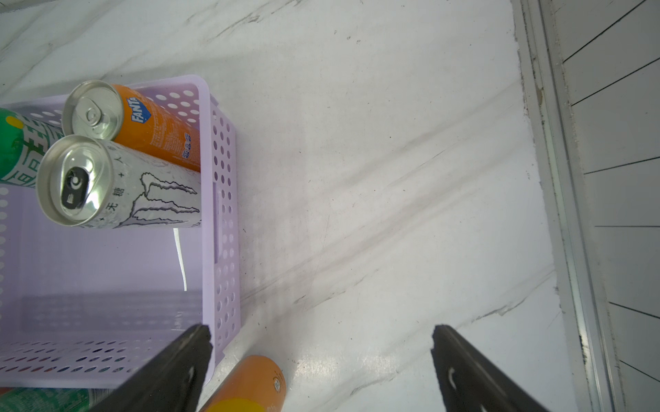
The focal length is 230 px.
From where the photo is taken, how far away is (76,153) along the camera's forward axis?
147 mm

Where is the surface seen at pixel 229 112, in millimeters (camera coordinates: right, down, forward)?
(-118, -112, 296)

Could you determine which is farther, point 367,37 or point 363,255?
point 367,37

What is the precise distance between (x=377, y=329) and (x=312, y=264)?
96 mm

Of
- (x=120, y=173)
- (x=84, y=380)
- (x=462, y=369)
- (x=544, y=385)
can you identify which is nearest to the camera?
(x=462, y=369)

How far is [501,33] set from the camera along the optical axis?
10.51 inches

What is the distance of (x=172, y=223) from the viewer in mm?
204

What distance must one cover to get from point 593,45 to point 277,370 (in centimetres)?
48.4

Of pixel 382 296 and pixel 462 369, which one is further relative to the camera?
pixel 382 296

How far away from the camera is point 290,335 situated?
26.3 centimetres

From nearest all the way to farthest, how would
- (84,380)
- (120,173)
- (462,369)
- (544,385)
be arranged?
(462,369)
(120,173)
(84,380)
(544,385)

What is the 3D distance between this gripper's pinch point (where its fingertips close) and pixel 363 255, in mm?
172

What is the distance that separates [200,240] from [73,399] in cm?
17.8

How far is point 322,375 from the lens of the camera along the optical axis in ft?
0.837

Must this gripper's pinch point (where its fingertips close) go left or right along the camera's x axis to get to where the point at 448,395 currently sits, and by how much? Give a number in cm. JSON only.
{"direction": "right", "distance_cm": 4.3}

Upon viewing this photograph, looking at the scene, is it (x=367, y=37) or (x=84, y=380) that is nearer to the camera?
(x=84, y=380)

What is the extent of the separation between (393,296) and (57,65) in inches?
21.80

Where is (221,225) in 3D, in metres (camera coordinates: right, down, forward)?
(-0.100, 0.018, 0.232)

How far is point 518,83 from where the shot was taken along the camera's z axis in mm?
260

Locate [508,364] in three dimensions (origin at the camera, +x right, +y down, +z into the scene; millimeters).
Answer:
(191, 151, 236)

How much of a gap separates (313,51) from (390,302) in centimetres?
29.4

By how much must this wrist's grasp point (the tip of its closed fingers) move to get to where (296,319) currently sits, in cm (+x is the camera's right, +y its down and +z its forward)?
(-2.9, 7.0, 16.8)

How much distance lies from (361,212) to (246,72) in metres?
0.223

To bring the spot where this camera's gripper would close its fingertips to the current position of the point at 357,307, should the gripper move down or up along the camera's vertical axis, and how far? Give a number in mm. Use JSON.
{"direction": "down", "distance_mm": 54}

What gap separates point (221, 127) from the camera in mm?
250

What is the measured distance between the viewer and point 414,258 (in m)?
0.254

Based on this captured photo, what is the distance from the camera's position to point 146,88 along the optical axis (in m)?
0.225
